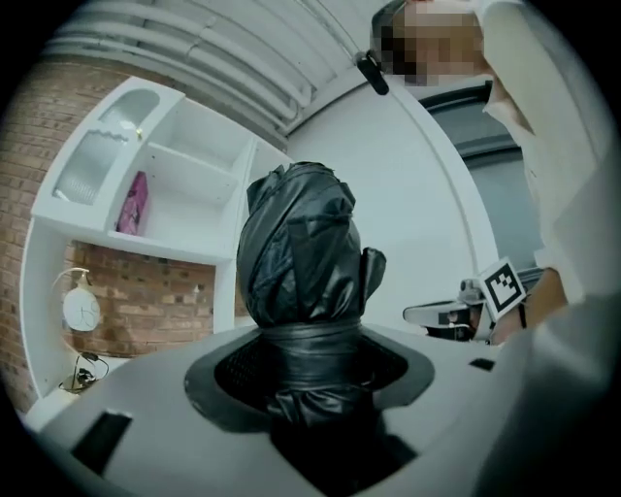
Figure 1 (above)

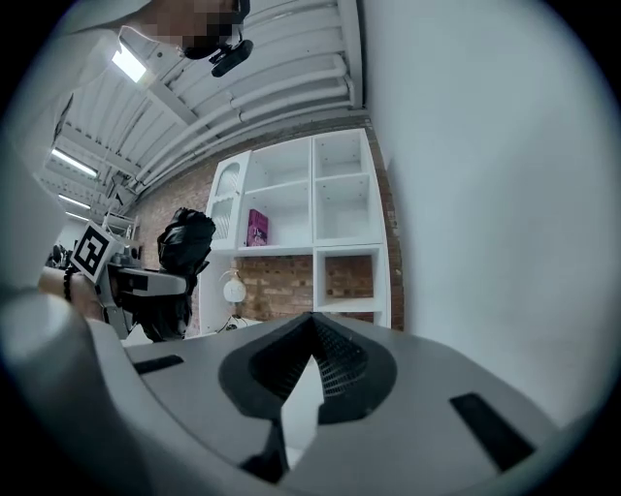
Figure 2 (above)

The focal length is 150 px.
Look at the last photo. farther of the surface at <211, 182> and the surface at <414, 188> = the surface at <211, 182>
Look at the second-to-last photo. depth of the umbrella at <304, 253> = 82 mm
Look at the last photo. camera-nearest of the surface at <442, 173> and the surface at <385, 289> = the surface at <442, 173>
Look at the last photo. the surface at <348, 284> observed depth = 866 mm
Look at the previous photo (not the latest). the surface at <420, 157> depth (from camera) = 530 mm
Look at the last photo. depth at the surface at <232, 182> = 821 mm
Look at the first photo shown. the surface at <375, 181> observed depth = 677 mm
